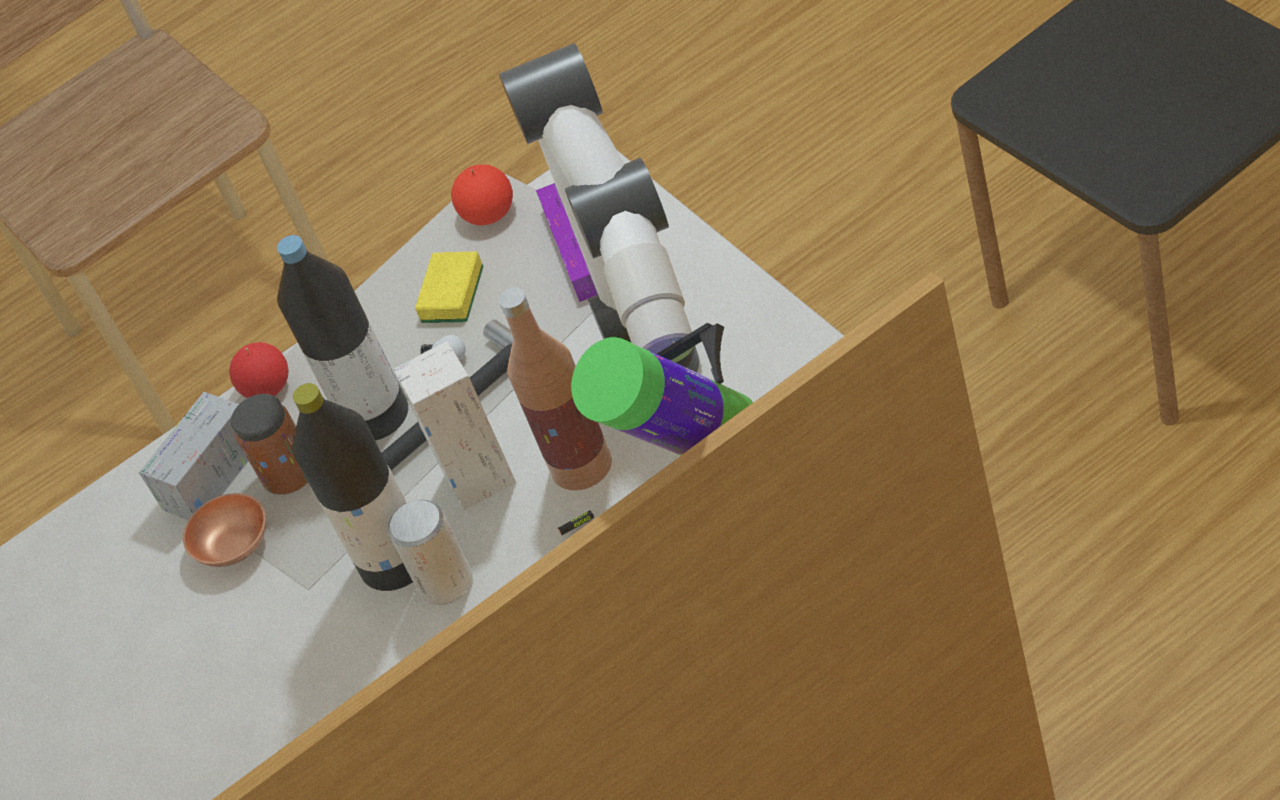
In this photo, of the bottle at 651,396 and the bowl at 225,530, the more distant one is the bowl.
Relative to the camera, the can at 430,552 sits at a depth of 2.7 meters.
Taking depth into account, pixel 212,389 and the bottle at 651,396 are 2.0 meters apart.
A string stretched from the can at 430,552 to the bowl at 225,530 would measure 0.4 meters.
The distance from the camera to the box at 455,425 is 2.8 meters.
